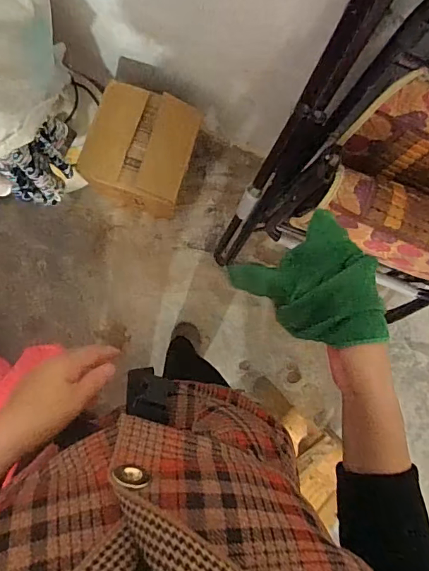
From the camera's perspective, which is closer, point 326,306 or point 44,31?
point 326,306

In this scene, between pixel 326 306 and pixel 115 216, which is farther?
pixel 115 216

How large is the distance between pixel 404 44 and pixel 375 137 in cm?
17.4

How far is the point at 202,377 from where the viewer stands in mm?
1314

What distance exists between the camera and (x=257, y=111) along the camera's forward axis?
1096mm

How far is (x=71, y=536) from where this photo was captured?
0.798ft

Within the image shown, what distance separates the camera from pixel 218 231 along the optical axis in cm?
133.4

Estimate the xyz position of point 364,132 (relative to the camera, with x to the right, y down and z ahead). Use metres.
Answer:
(0.254, -0.260, 0.752)

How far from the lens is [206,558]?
0.215 metres

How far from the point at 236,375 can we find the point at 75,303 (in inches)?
20.89

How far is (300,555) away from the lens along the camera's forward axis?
9.49 inches

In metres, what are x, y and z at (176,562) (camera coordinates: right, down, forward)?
(-0.018, 0.134, 0.214)

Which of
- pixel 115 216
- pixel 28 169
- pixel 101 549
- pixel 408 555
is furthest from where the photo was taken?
pixel 115 216

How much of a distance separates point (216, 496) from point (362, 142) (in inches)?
26.75

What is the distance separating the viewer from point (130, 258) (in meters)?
1.316

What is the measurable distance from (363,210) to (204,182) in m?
0.707

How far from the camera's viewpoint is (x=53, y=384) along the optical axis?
0.415 m

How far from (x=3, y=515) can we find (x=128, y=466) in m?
0.076

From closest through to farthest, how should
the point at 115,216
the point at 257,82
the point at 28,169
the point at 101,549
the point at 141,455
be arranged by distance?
the point at 101,549, the point at 141,455, the point at 28,169, the point at 257,82, the point at 115,216

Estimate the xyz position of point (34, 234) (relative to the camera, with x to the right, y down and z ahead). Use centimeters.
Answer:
(-52.1, -14.8, 128.2)

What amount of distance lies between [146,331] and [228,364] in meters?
0.271

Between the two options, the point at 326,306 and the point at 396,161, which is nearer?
the point at 326,306

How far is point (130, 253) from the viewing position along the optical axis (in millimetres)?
1316
